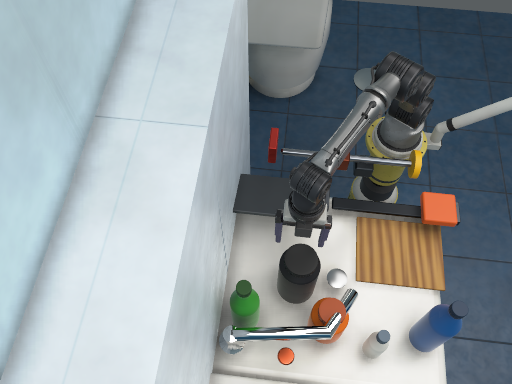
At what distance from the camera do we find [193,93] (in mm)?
744

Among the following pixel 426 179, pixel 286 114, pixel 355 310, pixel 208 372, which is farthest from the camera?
pixel 286 114

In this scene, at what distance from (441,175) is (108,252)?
2.08m

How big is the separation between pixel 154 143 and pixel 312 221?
346 mm

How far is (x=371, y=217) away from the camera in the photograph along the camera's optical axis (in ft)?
4.26

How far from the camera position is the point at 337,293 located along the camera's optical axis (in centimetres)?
119.5

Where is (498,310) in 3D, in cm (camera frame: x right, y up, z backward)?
(102.1, -49.9, -204.5)

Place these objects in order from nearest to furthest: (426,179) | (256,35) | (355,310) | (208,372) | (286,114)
1. (208,372)
2. (355,310)
3. (256,35)
4. (426,179)
5. (286,114)

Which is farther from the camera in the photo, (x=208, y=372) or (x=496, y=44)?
(x=496, y=44)

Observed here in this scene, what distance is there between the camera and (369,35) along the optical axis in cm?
285.7

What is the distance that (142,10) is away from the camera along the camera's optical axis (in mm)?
836

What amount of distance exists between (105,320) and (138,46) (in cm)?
44.8

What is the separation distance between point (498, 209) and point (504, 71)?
2.976 ft

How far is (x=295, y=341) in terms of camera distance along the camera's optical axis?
3.731ft

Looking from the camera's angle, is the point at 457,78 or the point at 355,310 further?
the point at 457,78

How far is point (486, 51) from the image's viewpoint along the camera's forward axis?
9.167ft

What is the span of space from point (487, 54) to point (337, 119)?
1014mm

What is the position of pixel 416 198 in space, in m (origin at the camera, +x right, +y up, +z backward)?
(0.764, -0.031, -2.312)

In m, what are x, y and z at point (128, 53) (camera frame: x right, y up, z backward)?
(-0.206, 0.224, -0.785)

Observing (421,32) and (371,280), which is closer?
(371,280)

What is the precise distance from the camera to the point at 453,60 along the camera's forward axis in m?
2.76

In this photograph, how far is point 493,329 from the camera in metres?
2.00

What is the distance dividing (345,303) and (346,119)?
427 millimetres
